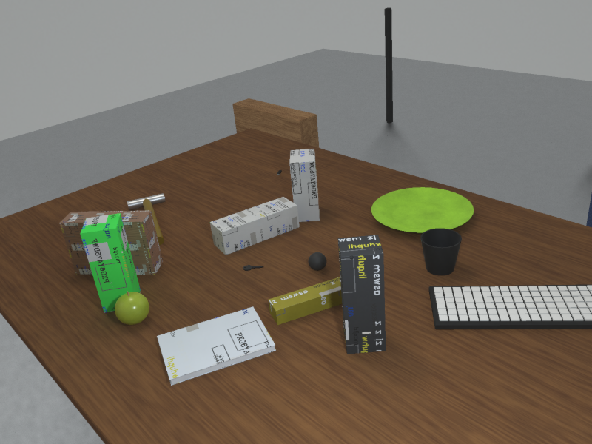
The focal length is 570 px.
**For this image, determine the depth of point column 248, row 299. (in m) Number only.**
1.26

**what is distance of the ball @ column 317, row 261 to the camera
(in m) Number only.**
1.31

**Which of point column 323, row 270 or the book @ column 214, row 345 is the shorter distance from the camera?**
book @ column 214, row 345

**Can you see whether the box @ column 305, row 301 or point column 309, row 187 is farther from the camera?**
point column 309, row 187

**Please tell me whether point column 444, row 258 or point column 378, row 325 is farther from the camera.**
point column 444, row 258

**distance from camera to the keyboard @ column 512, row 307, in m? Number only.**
1.13

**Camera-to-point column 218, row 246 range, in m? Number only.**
1.46

